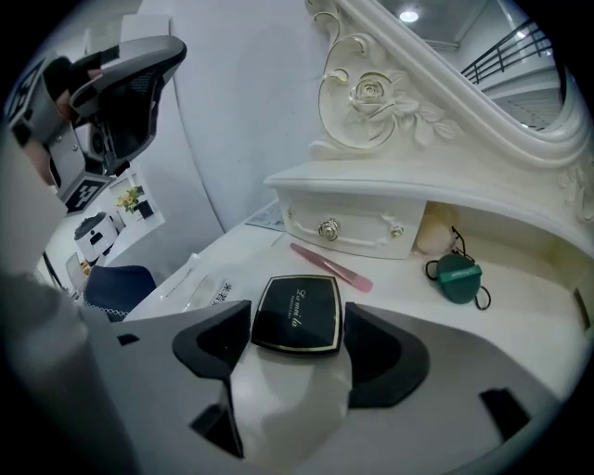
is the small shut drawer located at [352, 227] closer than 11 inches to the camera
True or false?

True.

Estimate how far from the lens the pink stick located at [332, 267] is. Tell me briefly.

6.0 inches, roughly.

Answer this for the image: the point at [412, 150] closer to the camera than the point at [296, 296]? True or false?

False.

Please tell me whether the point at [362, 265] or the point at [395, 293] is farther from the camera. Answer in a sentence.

The point at [362, 265] is farther.

